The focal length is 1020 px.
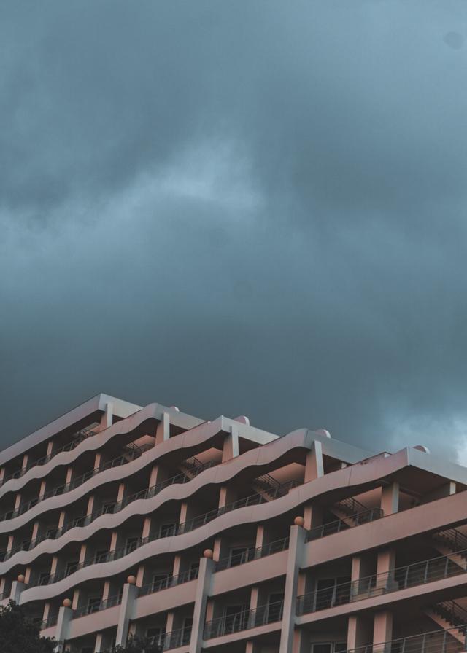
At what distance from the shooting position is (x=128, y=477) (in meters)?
64.8

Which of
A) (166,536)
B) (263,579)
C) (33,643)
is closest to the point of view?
(33,643)

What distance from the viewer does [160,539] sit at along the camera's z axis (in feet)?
194

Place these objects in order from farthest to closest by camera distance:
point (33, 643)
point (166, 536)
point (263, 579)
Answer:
point (166, 536), point (263, 579), point (33, 643)

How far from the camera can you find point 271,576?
51094mm

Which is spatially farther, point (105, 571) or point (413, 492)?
point (105, 571)

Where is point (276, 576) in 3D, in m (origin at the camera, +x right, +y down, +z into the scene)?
(2.16, 12.45, 50.78)

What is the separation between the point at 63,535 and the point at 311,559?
2440cm

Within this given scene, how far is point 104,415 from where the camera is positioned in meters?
70.7

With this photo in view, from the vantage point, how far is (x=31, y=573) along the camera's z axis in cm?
7144

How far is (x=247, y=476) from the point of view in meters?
56.6

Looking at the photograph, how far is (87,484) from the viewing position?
6756 centimetres

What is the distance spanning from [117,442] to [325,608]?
23.9m

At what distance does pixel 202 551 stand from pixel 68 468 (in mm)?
17513

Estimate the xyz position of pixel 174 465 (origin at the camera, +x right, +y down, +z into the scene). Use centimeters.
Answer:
(-369, 863, 6344)

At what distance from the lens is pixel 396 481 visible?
47.8 meters

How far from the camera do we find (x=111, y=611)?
60312mm

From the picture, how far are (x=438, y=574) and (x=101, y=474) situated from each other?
2824 cm

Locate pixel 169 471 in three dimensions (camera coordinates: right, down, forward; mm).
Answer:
(-3987, 9045, 63844)

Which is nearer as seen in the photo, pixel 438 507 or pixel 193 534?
pixel 438 507

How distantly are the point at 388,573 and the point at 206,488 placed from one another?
50.2ft

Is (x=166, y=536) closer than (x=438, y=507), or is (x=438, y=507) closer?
(x=438, y=507)

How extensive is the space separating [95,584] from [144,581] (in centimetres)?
566
